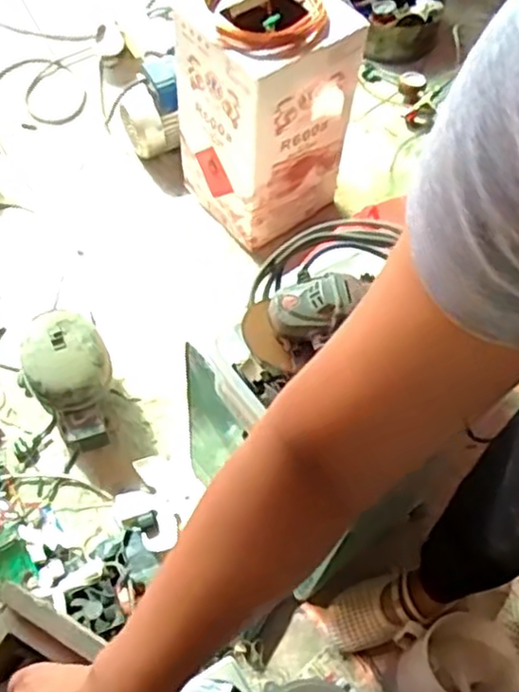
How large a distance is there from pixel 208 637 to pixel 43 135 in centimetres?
143.8

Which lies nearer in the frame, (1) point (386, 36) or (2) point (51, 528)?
(2) point (51, 528)

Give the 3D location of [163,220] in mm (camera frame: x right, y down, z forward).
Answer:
(-212, -273, 1534)

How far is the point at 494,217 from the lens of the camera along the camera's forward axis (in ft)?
0.730

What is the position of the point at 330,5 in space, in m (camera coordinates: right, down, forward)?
(0.117, -0.570, 1.224)

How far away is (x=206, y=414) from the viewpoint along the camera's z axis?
1060 mm

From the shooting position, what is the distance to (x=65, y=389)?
116.0 cm

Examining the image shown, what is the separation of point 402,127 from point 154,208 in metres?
0.638

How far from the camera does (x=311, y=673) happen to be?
1.117 meters

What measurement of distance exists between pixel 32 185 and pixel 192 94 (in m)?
0.449

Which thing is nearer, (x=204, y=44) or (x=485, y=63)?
(x=485, y=63)

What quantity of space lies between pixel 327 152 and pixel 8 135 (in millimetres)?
708

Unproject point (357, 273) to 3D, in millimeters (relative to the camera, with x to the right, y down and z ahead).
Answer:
(120, -88, 870)

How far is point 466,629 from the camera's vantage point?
1.024m

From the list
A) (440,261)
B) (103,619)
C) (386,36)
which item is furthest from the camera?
(386,36)

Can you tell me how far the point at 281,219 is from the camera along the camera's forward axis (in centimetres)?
150.6

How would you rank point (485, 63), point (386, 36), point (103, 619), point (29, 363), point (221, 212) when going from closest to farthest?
point (485, 63)
point (103, 619)
point (29, 363)
point (221, 212)
point (386, 36)

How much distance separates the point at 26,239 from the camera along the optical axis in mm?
1488

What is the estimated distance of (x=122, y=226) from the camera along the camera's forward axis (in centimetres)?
154.2

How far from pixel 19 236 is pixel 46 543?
68.3 centimetres

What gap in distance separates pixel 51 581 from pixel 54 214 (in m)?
0.812

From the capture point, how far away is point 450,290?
0.253m

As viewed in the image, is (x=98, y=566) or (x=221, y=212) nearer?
(x=98, y=566)
